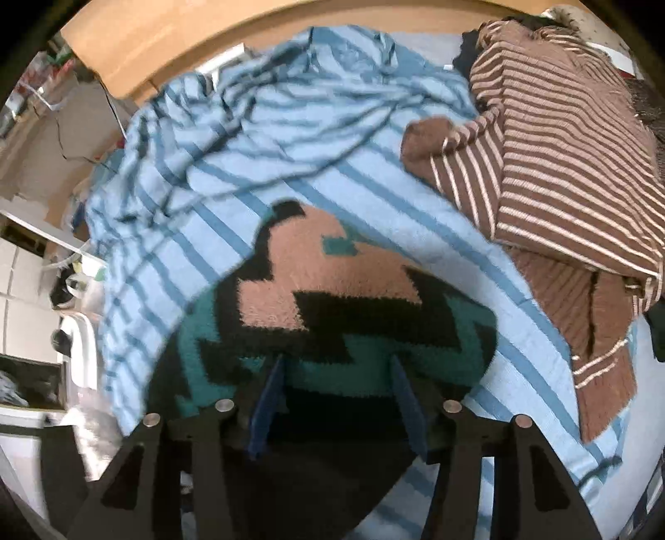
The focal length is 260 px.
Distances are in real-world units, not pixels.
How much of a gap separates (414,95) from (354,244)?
0.740ft

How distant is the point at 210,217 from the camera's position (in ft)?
0.783

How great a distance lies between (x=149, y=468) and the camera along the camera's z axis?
0.139ft

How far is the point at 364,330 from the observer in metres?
0.119

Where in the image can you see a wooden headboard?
(166, 46)

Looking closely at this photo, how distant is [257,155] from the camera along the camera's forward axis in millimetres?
244

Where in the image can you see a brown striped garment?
(561, 146)

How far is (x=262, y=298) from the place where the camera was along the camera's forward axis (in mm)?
127

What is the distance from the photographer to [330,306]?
4.79 inches

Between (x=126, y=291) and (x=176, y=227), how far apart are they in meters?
0.109

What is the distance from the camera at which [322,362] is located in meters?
0.115

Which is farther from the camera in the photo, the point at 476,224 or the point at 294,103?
the point at 294,103

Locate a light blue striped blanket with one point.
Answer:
(291, 166)

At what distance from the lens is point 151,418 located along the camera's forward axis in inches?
2.43

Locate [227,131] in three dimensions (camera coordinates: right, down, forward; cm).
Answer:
(-12.7, -18.4, 24.9)

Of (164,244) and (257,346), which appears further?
(164,244)

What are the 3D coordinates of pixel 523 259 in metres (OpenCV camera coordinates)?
(0.158, -0.021, 0.173)

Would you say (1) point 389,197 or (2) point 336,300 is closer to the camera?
(2) point 336,300

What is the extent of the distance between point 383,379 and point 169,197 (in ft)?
0.930

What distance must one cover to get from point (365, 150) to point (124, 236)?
1.027 ft
